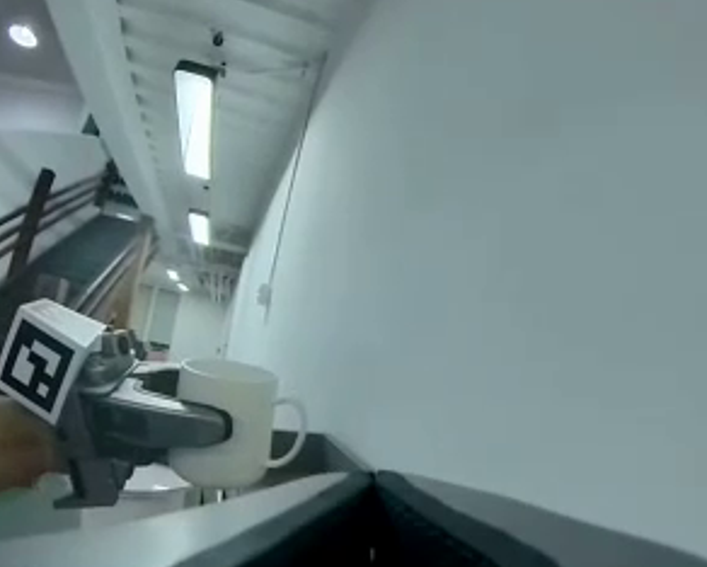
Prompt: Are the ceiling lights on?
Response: Yes, they are lit.

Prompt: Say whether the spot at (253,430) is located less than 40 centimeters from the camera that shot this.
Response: Yes

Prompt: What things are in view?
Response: Mug, gripper, patterned marker, ceiling lights, wall, staircase railing

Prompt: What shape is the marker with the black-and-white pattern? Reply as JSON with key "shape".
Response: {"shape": "square"}

